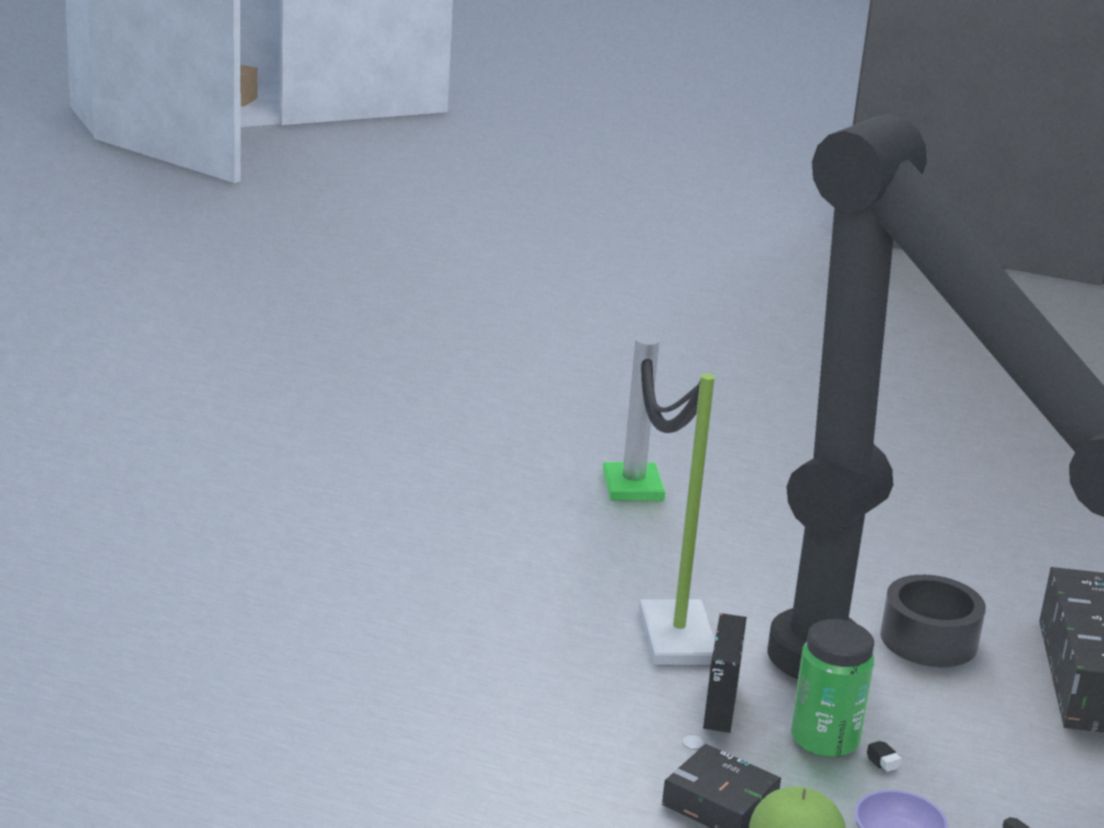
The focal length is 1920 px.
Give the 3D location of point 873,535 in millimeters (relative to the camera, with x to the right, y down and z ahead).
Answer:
(359, 136, 2147)

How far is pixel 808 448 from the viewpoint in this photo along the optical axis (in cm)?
233.1

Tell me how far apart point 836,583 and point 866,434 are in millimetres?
158

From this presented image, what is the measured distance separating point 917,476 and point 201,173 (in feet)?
4.393

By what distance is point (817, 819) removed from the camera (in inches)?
61.85

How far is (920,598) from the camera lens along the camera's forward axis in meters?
1.982

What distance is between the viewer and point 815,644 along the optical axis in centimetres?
172.7

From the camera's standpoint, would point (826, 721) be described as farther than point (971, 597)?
No

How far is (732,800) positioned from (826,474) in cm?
32.2

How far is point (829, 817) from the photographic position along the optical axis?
157.7cm

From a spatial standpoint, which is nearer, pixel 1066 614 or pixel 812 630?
pixel 812 630

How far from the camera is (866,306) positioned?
172.4cm

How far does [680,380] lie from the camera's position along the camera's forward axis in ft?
8.143

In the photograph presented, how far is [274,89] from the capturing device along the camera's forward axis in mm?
3440

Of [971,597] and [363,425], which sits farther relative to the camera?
[363,425]

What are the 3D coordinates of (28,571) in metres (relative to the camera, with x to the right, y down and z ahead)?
(-0.533, 0.161, 1.960)

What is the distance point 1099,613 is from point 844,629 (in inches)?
12.32

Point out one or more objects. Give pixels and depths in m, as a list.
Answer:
- box (718, 788): 1.667 m
- jar (833, 688): 1.728 m
